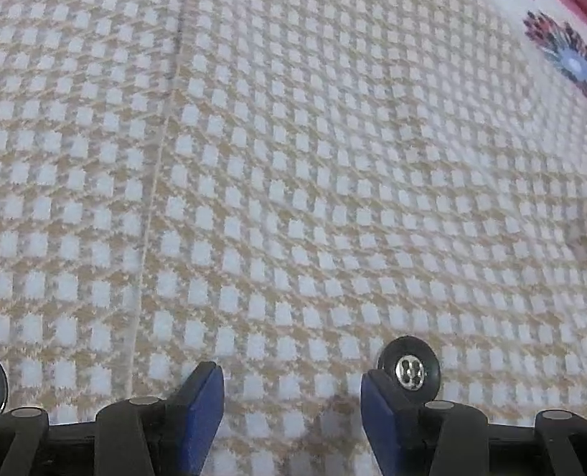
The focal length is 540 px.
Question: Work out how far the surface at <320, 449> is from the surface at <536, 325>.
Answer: Roughly 5 inches

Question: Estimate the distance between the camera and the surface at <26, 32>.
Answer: Roughly 8 inches

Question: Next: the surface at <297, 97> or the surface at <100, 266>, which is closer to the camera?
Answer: The surface at <100, 266>

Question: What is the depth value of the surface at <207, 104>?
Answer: Roughly 8 inches

